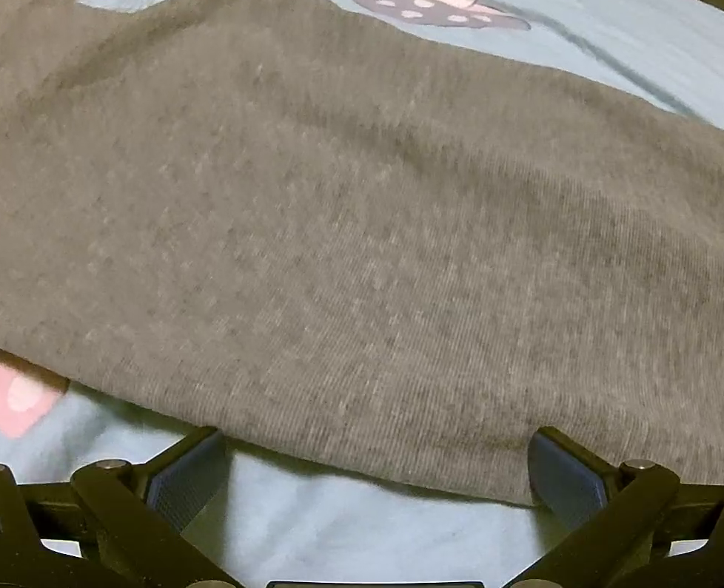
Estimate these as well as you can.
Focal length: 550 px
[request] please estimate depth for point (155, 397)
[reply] 0.145 metres
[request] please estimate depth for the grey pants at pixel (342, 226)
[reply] 0.182 metres
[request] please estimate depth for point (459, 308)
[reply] 0.166 metres
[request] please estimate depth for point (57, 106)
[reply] 0.213 metres
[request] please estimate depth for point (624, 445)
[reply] 0.133 metres
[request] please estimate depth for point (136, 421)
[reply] 0.152 metres
